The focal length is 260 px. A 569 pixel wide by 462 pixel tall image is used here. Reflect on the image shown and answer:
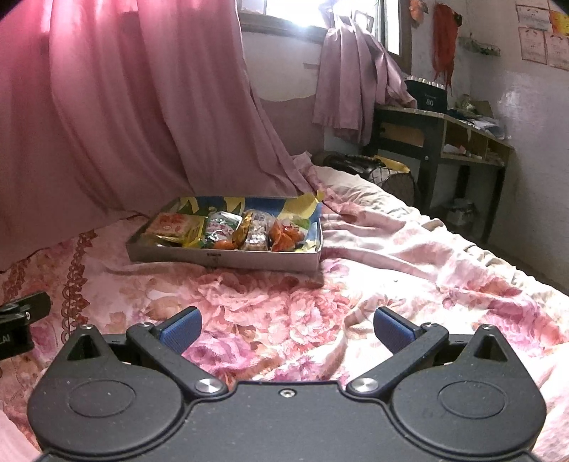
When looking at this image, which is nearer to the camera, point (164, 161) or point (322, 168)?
point (164, 161)

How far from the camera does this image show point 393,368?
0.063 m

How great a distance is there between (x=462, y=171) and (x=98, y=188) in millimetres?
2110

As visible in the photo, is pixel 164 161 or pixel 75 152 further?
pixel 164 161

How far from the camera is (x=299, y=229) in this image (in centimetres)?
48.9

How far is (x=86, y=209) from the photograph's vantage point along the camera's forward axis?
1.820 ft

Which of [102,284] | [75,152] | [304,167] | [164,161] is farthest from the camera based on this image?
[304,167]

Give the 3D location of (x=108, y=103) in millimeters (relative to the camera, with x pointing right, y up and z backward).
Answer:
(-451, 360, -491)

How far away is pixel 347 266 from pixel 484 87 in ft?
6.014

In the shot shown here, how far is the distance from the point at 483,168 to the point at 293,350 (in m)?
1.935

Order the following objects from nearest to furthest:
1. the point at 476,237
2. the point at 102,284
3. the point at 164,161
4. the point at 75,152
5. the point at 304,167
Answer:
the point at 102,284
the point at 75,152
the point at 164,161
the point at 304,167
the point at 476,237

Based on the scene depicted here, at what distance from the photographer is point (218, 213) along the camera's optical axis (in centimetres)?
55.3

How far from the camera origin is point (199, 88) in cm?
62.5

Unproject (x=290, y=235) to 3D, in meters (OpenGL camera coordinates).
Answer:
(0.005, 0.018, -0.471)

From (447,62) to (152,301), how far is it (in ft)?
5.710

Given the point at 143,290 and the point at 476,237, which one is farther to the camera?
the point at 476,237

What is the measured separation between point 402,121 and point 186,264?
88.5cm

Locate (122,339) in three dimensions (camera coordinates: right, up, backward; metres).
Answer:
(-0.059, -0.034, -0.078)

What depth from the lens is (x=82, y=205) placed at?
21.71 inches

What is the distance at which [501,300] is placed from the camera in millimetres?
319

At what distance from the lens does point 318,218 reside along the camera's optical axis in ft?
1.725

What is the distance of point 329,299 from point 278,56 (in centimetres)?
80.7

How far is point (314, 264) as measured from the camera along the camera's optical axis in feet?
1.364
